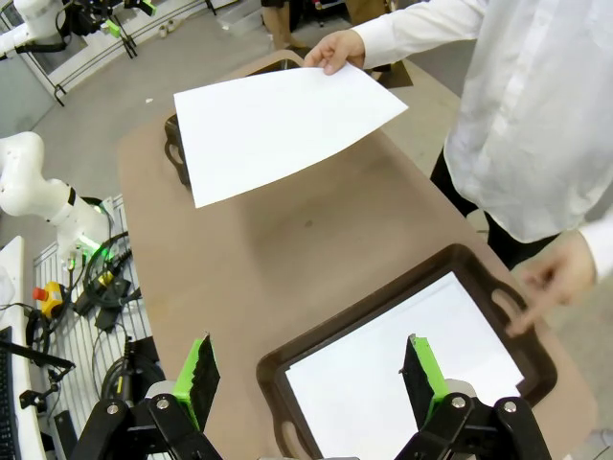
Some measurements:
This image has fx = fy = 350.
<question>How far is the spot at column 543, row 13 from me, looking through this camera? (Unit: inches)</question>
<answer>Roughly 12.0in from the viewpoint.</answer>
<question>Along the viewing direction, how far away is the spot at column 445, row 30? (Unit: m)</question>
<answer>It's roughly 0.500m from the lens.</answer>
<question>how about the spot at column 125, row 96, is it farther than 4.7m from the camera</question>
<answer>No</answer>
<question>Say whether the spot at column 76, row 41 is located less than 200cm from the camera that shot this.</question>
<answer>No</answer>
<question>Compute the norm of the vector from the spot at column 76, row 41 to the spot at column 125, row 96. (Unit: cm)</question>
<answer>About 148.5cm, straight-line.</answer>
